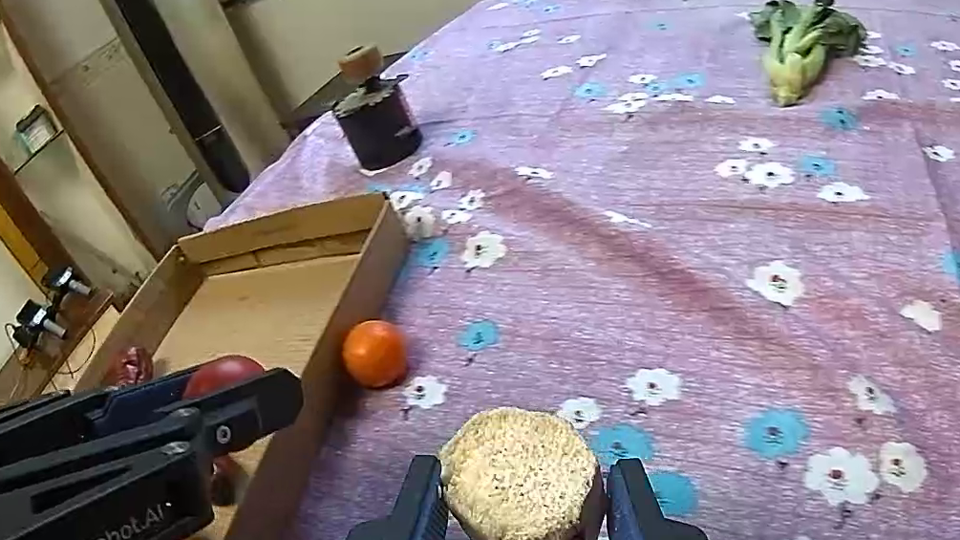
estimated width of the orange @ column 372, row 347 ... 0.030 metres
the orange @ column 372, row 347 distance to camera ... 0.265 metres
the purple flowered cloth z distance from camera ... 0.198 metres
